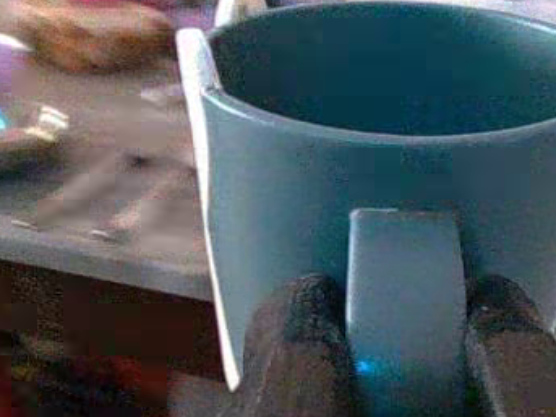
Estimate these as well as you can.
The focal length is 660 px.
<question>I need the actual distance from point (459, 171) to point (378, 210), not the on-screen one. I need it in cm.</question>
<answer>approx. 1.2 centimeters</answer>
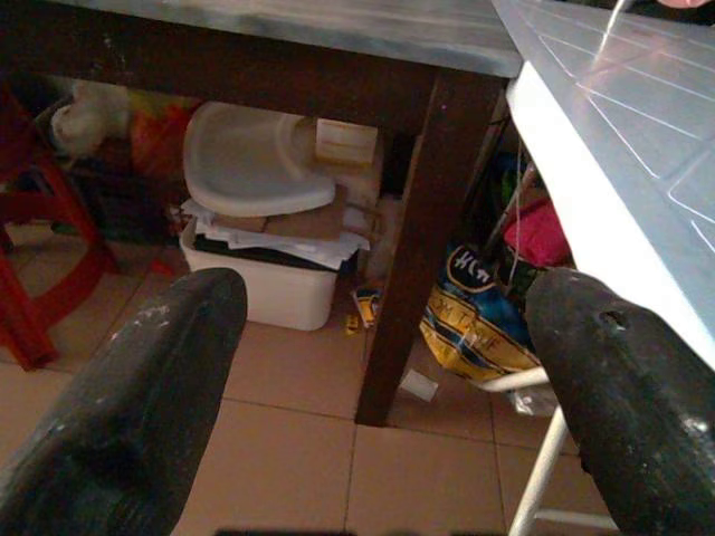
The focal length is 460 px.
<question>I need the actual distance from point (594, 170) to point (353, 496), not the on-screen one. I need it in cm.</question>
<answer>approx. 72.8 centimeters</answer>
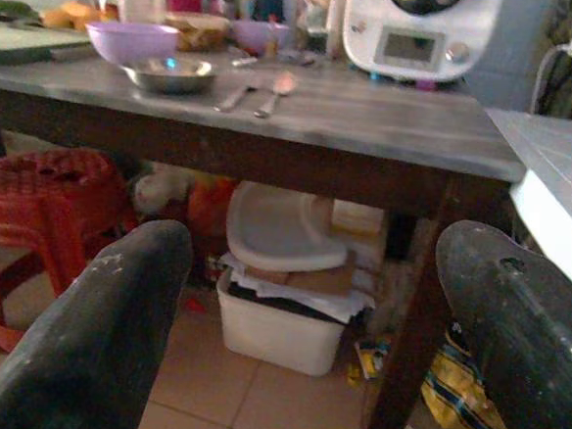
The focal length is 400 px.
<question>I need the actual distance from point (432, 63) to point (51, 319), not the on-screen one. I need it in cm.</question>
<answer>approx. 80.0 centimeters</answer>
